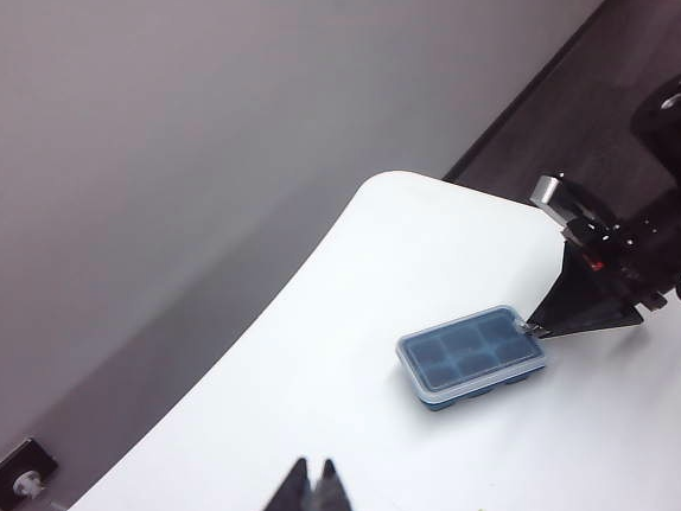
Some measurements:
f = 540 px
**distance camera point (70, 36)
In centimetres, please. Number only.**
63.9

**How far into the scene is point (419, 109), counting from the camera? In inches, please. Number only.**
55.7

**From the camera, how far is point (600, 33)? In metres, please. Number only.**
2.538

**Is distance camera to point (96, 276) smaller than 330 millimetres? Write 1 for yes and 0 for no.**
0

